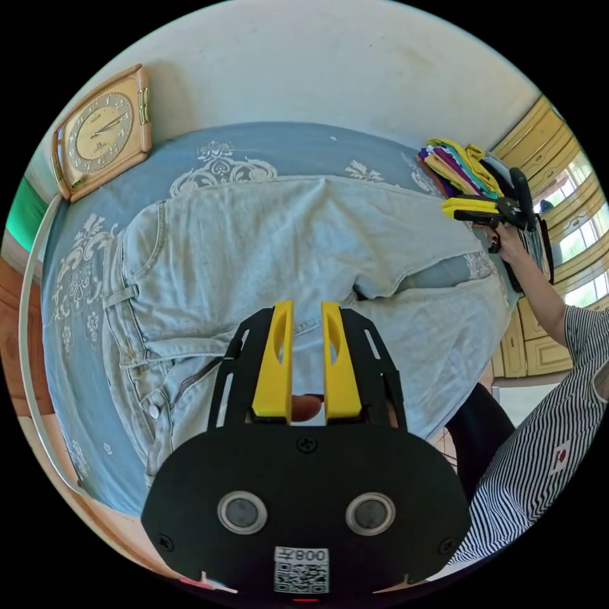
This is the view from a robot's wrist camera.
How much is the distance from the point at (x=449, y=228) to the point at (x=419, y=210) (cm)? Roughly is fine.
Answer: They're about 18 centimetres apart.
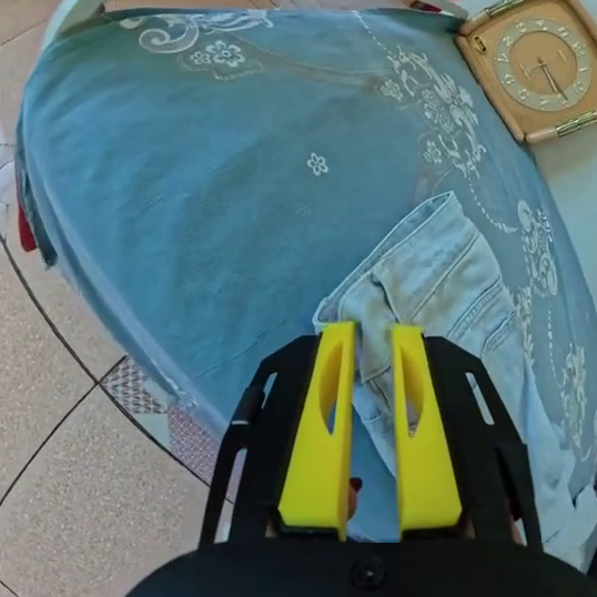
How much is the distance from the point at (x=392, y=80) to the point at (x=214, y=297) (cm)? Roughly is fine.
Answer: They're about 50 centimetres apart.
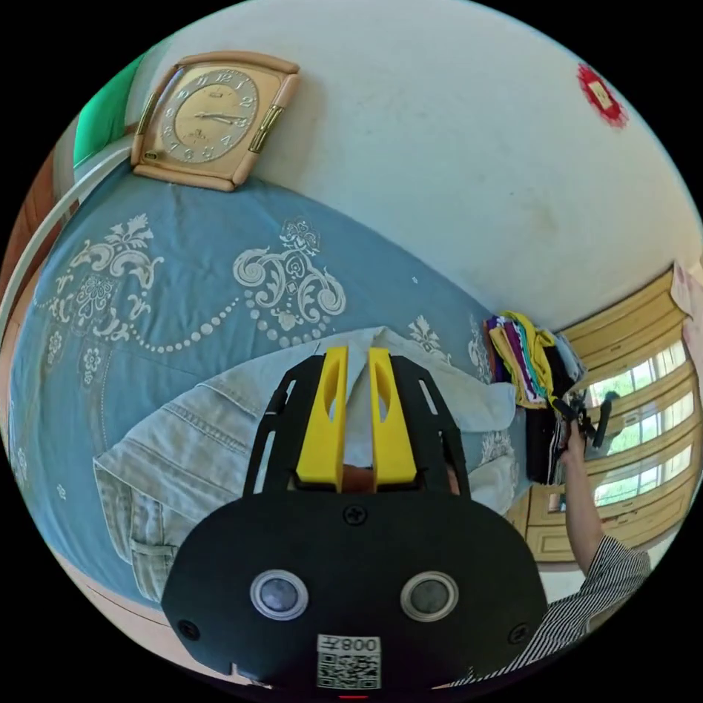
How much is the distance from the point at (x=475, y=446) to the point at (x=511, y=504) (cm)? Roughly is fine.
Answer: They're about 50 centimetres apart.
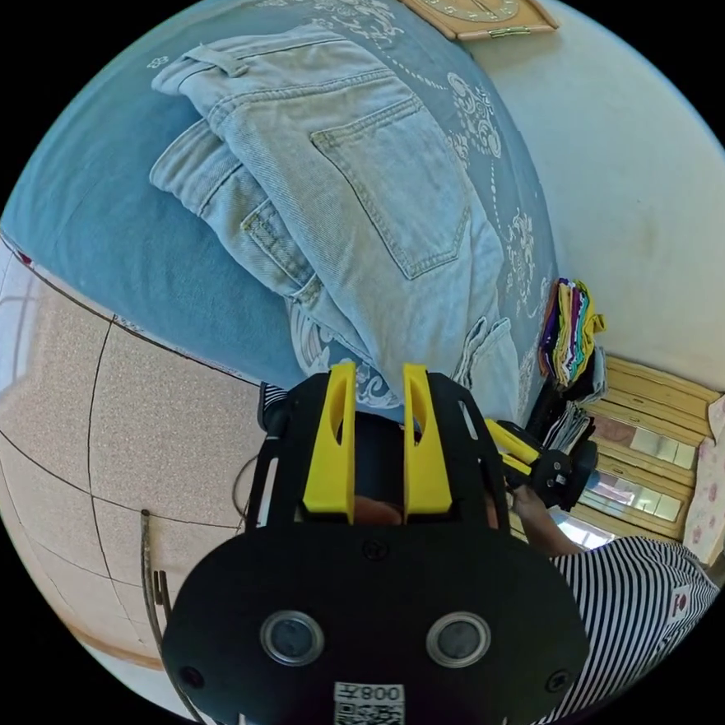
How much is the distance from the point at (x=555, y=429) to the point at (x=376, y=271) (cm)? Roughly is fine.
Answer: They're about 154 centimetres apart.
